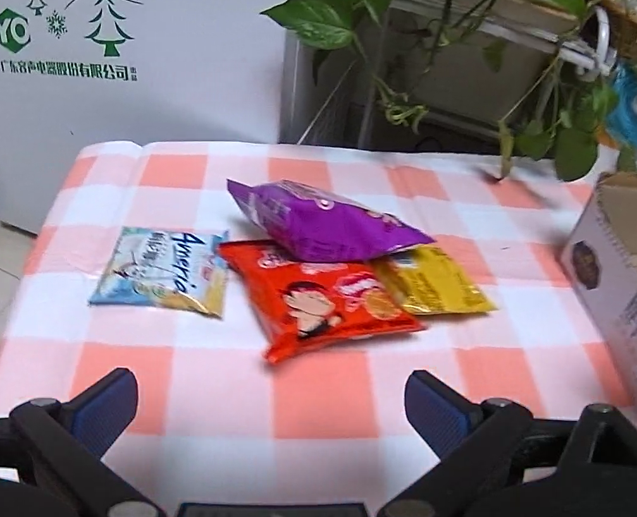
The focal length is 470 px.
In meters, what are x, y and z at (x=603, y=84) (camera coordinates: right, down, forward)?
(0.268, -0.159, 0.357)

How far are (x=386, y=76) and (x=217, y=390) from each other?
0.572m

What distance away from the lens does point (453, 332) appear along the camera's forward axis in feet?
0.944

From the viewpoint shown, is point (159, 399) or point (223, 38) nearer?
point (159, 399)

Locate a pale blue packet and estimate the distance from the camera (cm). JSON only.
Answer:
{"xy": [164, 271], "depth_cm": 27.1}

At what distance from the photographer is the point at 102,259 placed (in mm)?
297

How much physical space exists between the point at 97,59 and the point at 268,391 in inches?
15.31

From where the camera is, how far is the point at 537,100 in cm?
58.7

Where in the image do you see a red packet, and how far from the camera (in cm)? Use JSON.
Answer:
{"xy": [322, 304], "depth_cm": 25.2}

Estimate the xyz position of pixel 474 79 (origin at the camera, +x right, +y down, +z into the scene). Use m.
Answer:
(0.226, -0.252, 0.611)

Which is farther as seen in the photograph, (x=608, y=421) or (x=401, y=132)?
(x=401, y=132)

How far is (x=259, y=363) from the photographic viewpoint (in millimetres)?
254

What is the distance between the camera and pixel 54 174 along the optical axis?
0.556 metres

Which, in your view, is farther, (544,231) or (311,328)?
(544,231)

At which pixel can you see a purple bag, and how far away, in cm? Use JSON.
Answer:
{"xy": [322, 222], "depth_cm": 26.2}

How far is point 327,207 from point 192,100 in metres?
0.249

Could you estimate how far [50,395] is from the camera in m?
0.217

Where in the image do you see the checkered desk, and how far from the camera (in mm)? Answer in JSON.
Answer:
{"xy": [327, 408], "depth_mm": 239}

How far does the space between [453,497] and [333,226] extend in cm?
21.0

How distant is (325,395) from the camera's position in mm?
244

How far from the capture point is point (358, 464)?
21.8 centimetres
